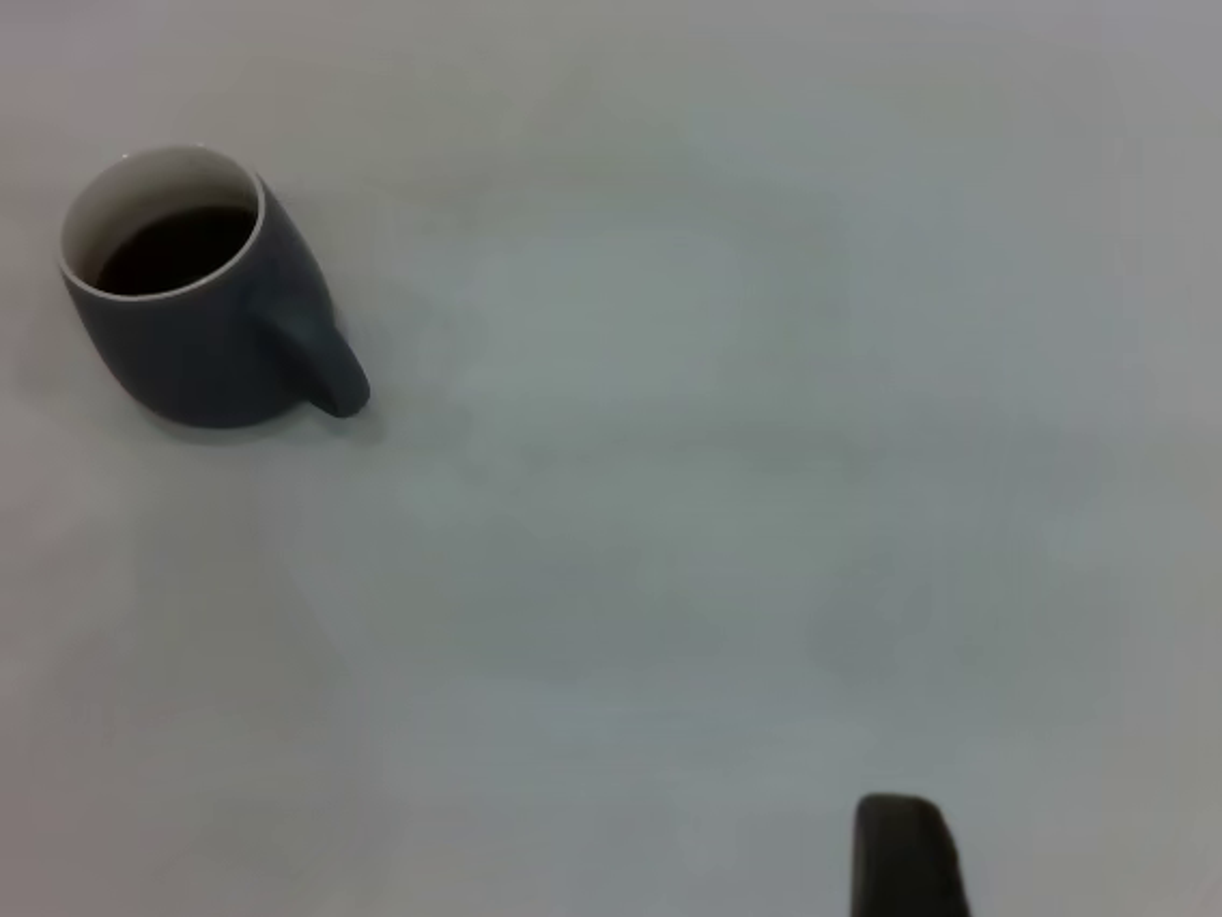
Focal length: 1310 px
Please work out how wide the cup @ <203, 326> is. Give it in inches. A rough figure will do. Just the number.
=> 4
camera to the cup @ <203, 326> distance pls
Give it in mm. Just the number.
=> 495
